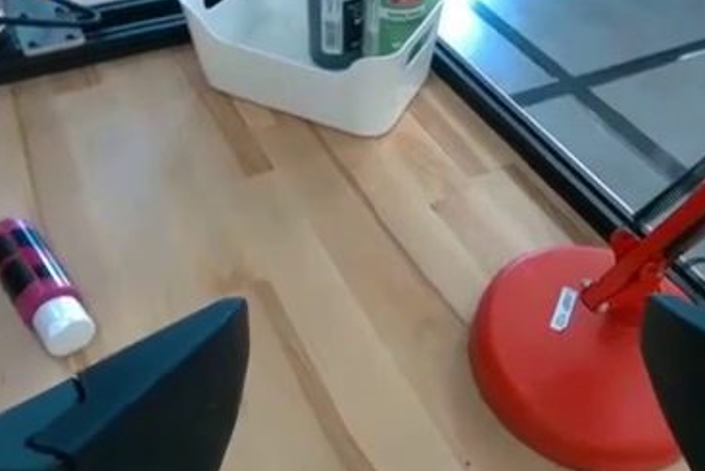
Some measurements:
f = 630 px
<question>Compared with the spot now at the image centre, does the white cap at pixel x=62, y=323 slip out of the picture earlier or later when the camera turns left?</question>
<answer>Later</answer>
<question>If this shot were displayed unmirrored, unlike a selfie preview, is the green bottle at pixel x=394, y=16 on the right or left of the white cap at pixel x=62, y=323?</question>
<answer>Right</answer>
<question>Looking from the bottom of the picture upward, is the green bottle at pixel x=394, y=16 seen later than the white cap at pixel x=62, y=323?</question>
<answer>Yes</answer>
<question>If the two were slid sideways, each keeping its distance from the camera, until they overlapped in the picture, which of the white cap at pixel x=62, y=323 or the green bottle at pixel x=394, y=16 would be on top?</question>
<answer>The white cap</answer>
